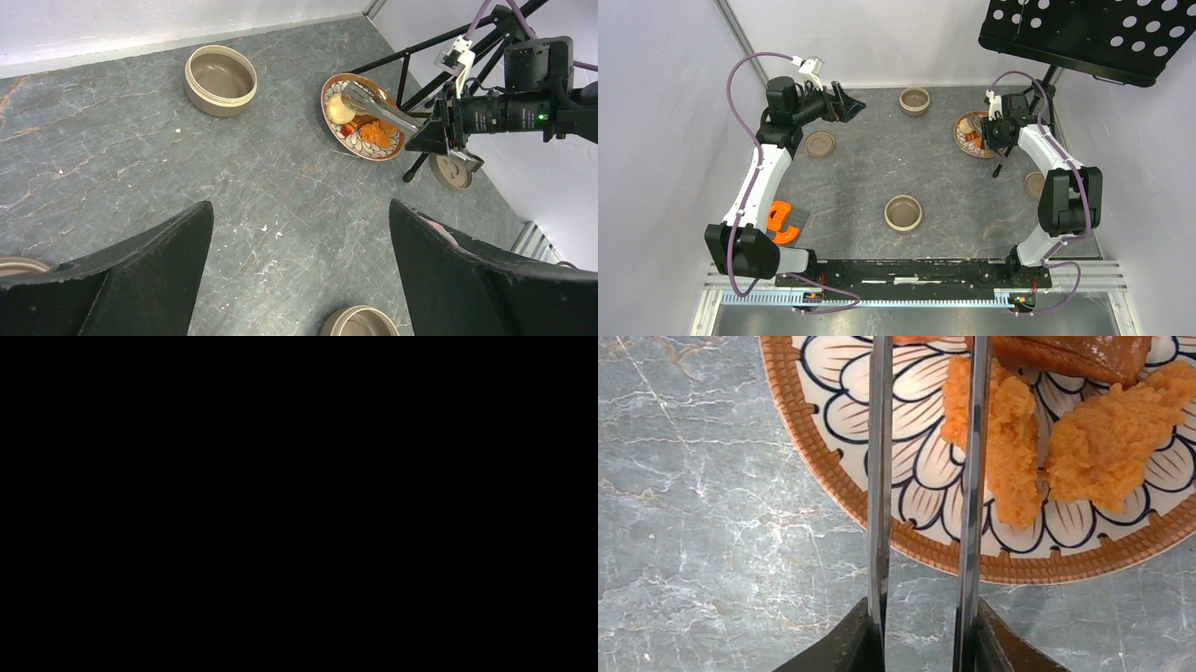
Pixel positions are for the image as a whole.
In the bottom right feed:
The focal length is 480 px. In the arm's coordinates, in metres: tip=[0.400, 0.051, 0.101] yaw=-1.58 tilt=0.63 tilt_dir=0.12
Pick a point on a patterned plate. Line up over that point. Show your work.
Patterned plate: at (793, 394)
Spot straight below the gripper: (936, 558)
Offset right in the image ≈ -0.058 m
Offset up in the image ≈ 0.065 m
Image right, in the arm's axes = (cos(yaw), sin(yaw)) = (cos(-1.58), sin(-1.58)) = (-0.009, -1.000)
Image up, in the arm's axes = (-sin(yaw), cos(yaw)) = (1.000, -0.009)
Move = offset right × image right + offset up × image up = -0.058 × (-0.009, -1.000) + 0.065 × (1.000, -0.009) = (0.066, 0.057) m
New position = tip + move = (0.400, 0.051) + (0.066, 0.057) = (0.466, 0.108) m
Length of the move = √(0.066² + 0.057²) = 0.087 m
Already lined up (within 0.02 m)? 0.087 ≥ 0.02, so no
